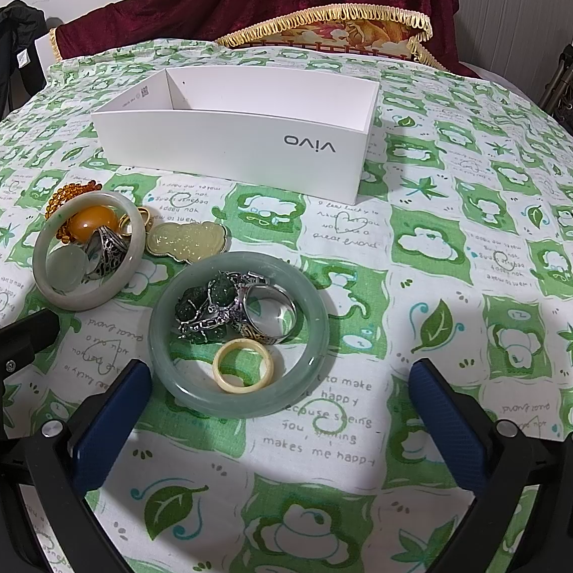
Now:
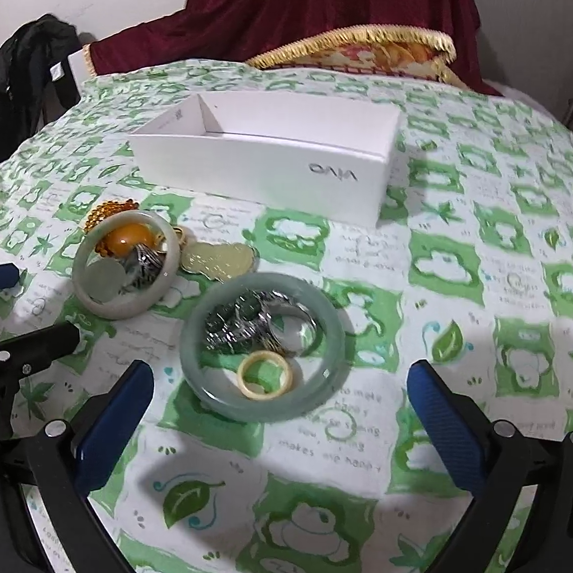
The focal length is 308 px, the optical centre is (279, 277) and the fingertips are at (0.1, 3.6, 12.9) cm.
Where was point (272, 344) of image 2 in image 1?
[249, 331]
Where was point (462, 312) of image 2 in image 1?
[450, 291]
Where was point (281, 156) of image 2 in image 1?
[254, 128]
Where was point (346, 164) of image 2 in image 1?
[324, 136]
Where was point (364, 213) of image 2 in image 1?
[341, 188]
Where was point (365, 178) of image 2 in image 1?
[344, 149]
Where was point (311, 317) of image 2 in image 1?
[290, 299]
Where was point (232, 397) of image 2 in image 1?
[208, 391]
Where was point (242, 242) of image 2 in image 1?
[212, 220]
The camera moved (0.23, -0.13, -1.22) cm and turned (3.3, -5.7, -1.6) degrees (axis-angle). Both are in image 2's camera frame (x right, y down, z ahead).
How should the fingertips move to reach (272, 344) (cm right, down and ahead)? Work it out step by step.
Match in image 1: (249, 331)
Lens distortion: small
With the camera's turn undone = (249, 331) rotated by (-3.3, 5.7, 1.6) degrees = (278, 349)
Parallax in x = 278 - 272 = 6 px, too small to triangulate
Depth by eye ≈ 12.8 cm
Right of the camera = (x - centre x) · depth / focal length = (272 - 279) · 12.8 / 308 = -0.3 cm
Down from the camera = (y - centre y) · depth / focal length = (344 - 277) · 12.8 / 308 = 2.8 cm
Offset = (right, down, depth) - fingertips = (-0.3, 2.8, 12.8) - (0.1, 3.6, 12.9) = (-0.4, -0.8, -0.1) cm
If I closed now, would that point be between the fingertips? yes
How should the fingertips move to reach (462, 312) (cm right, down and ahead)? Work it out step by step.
Match in image 1: (450, 291)
Lens distortion: too large to triangulate
Depth by eye ≈ 13.4 cm
Right of the camera ≈ 9.1 cm
Down from the camera ≈ 1.7 cm
Offset = (right, down, depth) - fingertips = (9.1, 1.7, 13.4) - (0.1, 3.6, 12.9) = (9.0, -1.9, 0.5) cm
If I closed now, would that point be between the fingertips? no
